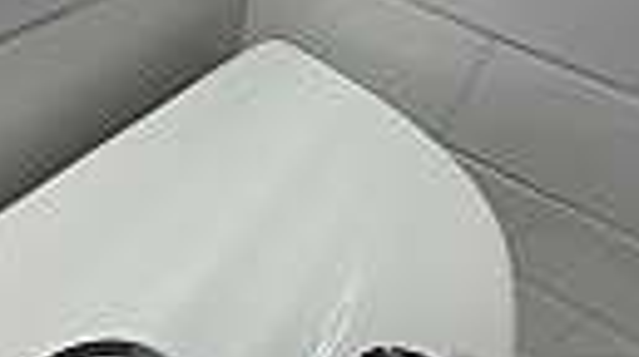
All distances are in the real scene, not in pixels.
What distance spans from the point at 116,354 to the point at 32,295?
0.041 m

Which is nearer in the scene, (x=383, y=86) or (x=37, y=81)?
(x=37, y=81)

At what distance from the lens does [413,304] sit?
0.605 ft

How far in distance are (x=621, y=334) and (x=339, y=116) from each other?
0.865 feet

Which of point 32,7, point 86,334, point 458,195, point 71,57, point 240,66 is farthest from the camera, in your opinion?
point 240,66

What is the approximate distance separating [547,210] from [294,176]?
0.190 meters

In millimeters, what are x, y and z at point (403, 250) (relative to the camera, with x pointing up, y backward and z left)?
(-33, -204, -39)

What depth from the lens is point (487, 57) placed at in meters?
0.275

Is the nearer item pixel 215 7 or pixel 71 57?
pixel 71 57

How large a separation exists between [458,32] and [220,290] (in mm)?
209

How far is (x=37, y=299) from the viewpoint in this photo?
0.153m

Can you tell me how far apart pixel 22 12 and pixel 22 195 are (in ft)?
0.287

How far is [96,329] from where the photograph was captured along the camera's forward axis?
0.492 feet

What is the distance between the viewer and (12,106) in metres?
0.185

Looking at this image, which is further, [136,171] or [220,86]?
[220,86]

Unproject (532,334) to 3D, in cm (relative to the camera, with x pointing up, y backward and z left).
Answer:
(-12.8, -36.2, -17.4)

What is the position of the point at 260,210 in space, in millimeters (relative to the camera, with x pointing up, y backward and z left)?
(-15, -202, 27)

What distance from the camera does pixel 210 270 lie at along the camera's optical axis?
176 millimetres

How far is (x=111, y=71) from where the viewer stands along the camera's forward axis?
0.758ft

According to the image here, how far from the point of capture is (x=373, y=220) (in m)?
0.213

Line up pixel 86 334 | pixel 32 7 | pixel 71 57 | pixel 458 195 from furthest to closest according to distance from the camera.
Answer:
1. pixel 458 195
2. pixel 71 57
3. pixel 32 7
4. pixel 86 334

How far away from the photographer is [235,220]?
7.70 inches

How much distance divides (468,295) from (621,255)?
0.169 m
